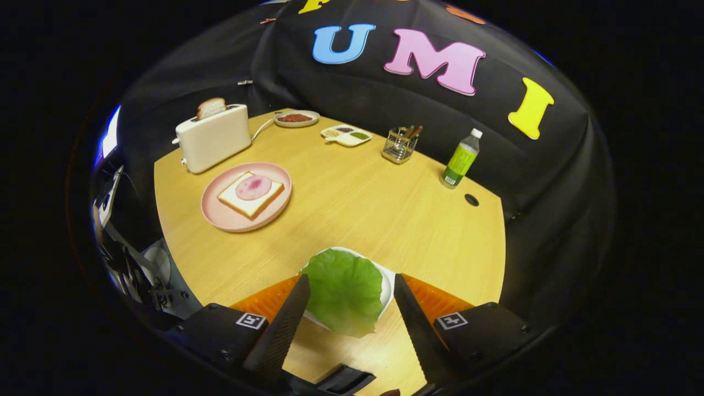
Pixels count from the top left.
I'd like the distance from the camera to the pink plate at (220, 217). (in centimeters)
About 26 centimeters from the camera.

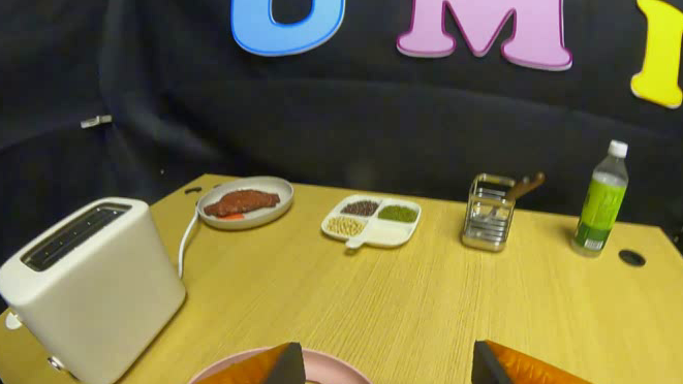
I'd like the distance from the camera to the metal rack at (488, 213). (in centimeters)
About 47 centimeters from the camera.

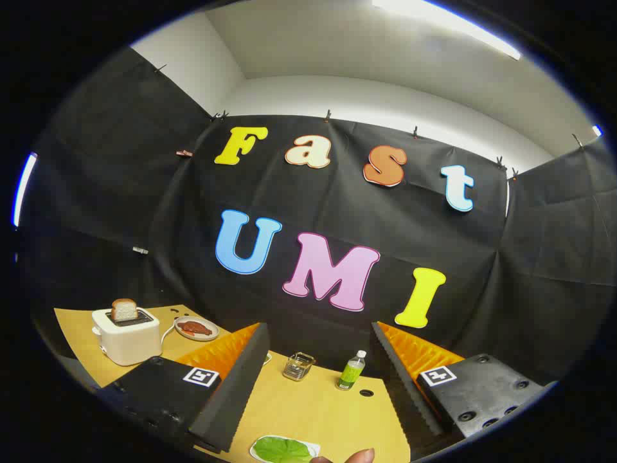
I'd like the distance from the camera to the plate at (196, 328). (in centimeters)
About 70 centimeters from the camera.

